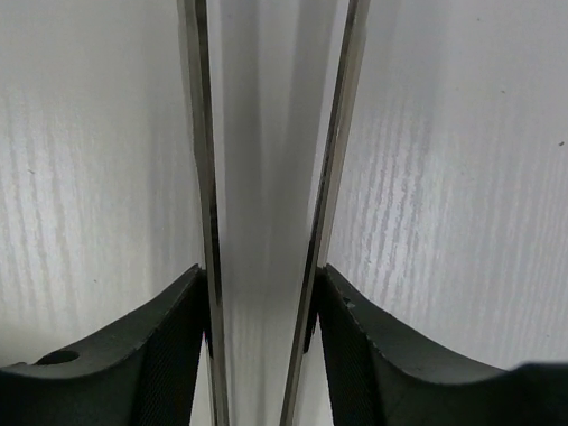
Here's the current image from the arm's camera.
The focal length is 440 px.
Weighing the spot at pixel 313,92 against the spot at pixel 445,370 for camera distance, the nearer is the spot at pixel 445,370.
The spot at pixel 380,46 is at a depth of 133 mm.
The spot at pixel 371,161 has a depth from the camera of 142 mm.
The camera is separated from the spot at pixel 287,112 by 136 mm.
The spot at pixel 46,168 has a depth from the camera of 137 mm.
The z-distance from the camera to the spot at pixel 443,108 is 139 mm.
